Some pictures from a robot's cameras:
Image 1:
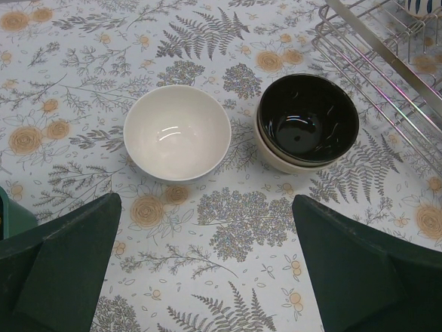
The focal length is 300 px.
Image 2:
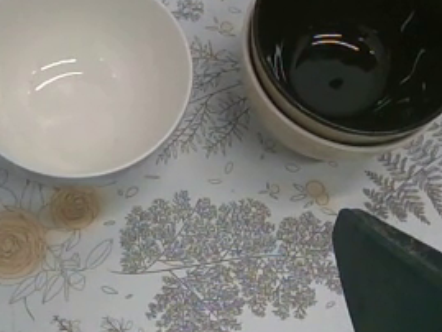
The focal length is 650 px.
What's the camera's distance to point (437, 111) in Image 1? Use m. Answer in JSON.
{"estimate_m": 0.328}
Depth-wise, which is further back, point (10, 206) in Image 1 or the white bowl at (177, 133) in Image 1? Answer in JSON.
{"estimate": "white bowl at (177, 133) in Image 1"}
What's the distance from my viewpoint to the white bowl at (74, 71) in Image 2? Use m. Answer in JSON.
{"estimate_m": 0.362}
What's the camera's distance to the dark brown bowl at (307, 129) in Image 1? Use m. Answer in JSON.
{"estimate_m": 0.373}
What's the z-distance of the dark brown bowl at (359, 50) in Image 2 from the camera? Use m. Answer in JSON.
{"estimate_m": 0.379}
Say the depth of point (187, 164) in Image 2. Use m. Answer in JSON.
{"estimate_m": 0.380}
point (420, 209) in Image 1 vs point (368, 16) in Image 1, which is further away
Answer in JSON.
{"estimate": "point (368, 16) in Image 1"}
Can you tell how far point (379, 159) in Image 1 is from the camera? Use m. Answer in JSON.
{"estimate_m": 0.417}
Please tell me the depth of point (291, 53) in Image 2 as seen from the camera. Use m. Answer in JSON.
{"estimate_m": 0.370}
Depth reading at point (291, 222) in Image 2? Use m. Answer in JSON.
{"estimate_m": 0.381}
